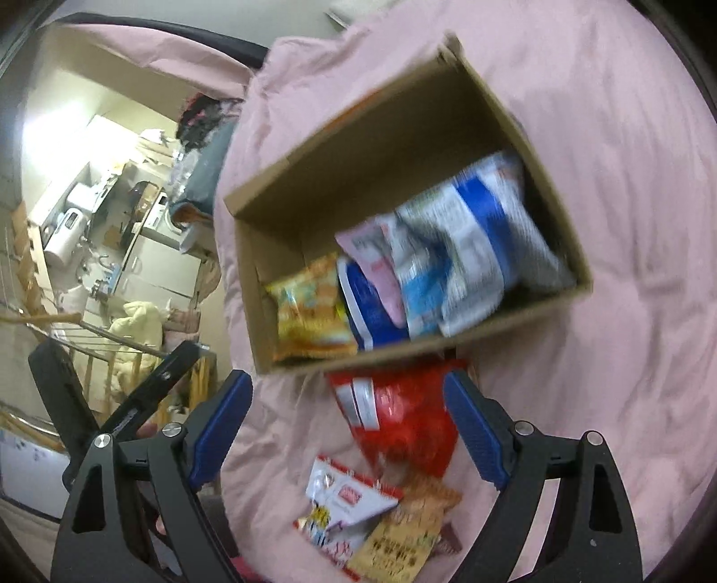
Operator: Point to a red snack bag, then give the depth in centimetres.
Robot: column 403, row 413, 16.4 centimetres
Operator: How far does the camera sit from the point at column 162, row 363 (centimetres)?
Robot: Approximately 16.0 centimetres.
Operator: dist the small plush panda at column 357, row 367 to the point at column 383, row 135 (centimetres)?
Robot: No small plush panda in view, so I can't say.
Operator: Locate a white packet and estimate the distance from the camera (centimetres).
Robot: column 345, row 498, 17.9 centimetres
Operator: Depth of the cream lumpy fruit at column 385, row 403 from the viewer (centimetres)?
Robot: I don't see any cream lumpy fruit in this image.
Operator: Give me the depth of the point at column 138, row 330. Use centimetres.
Robot: It's about 171.5 centimetres away.
Operator: Tell me the distance from the camera to the open cardboard box at column 251, row 269. Use centimetres.
Robot: Approximately 28.1 centimetres.
Operator: Locate a yellow snack bag and estimate the distance from the camera (centimetres).
Robot: column 309, row 310, 24.1 centimetres
